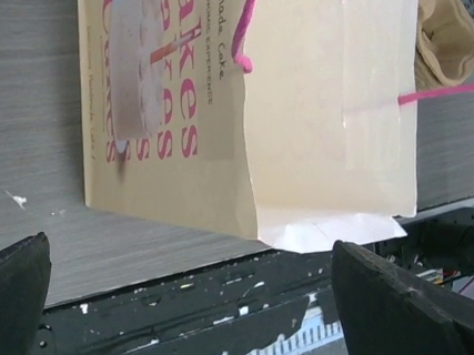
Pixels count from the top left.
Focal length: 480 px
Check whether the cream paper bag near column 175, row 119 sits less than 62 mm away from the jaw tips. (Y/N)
N
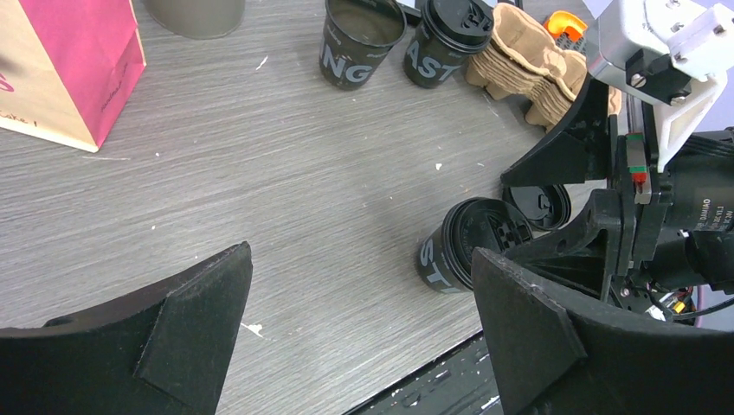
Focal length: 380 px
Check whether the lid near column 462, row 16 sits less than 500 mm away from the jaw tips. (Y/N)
Y
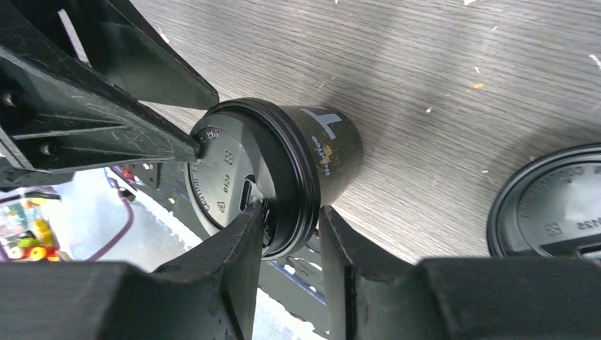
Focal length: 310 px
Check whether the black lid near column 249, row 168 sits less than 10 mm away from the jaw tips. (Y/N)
N
